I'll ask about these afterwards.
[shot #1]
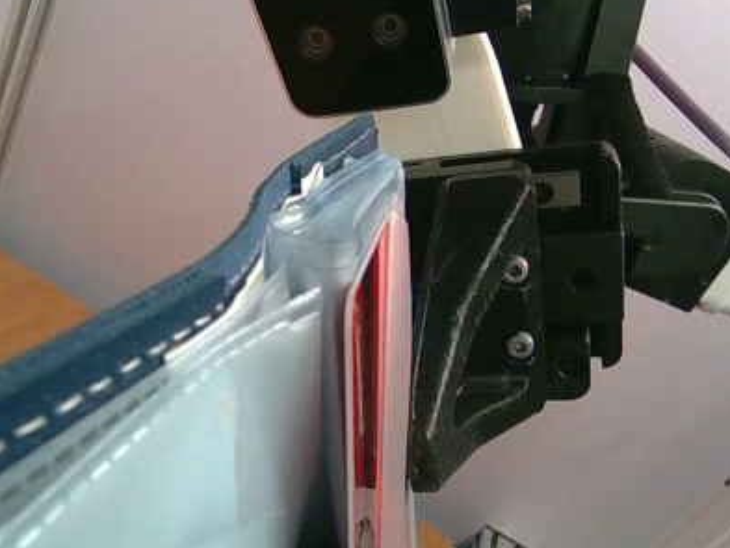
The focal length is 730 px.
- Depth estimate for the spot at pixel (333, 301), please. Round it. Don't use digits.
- ten centimetres
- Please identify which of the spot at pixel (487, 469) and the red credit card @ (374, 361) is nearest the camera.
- the red credit card @ (374, 361)
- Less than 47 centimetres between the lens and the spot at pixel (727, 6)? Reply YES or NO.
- NO
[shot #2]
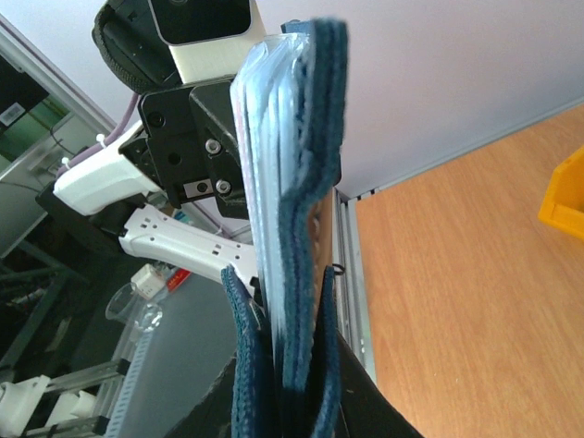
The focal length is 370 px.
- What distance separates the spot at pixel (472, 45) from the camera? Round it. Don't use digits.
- fifty-seven centimetres
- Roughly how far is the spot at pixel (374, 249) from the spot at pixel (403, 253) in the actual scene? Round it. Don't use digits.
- five centimetres
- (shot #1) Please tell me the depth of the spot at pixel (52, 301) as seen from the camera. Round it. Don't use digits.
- eighty centimetres
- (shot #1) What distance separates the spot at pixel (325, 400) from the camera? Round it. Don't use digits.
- ten centimetres
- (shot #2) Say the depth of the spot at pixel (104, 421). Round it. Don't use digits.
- seventy centimetres
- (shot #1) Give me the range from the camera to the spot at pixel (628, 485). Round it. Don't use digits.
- seventy-eight centimetres
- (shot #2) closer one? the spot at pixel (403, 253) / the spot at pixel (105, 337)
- the spot at pixel (403, 253)
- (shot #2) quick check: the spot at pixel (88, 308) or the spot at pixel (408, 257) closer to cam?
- the spot at pixel (408, 257)
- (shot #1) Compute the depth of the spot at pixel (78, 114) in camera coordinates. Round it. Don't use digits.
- eighty-two centimetres
